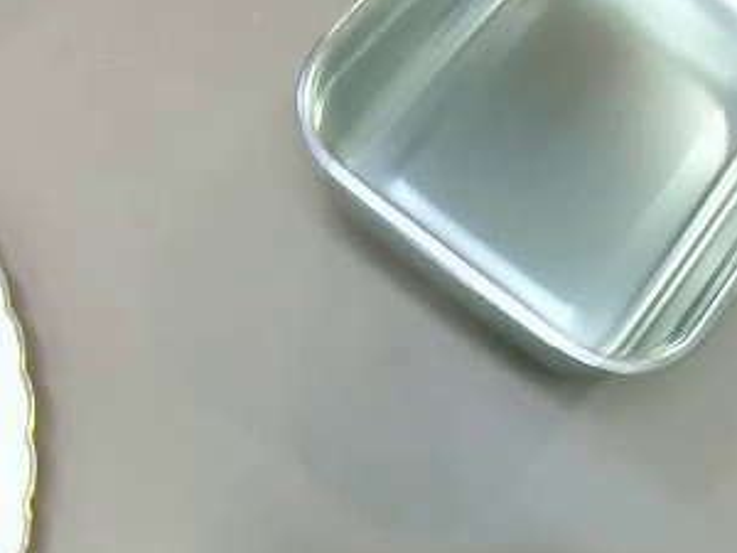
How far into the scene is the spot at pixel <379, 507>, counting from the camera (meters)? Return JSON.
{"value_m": 0.250}
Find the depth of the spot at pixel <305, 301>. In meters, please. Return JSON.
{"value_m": 0.267}
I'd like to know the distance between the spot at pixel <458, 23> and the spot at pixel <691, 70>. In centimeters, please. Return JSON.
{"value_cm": 8.3}
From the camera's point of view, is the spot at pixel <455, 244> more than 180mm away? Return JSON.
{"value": true}
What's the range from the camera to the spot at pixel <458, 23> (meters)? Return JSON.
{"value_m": 0.288}
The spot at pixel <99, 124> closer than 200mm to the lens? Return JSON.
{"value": false}
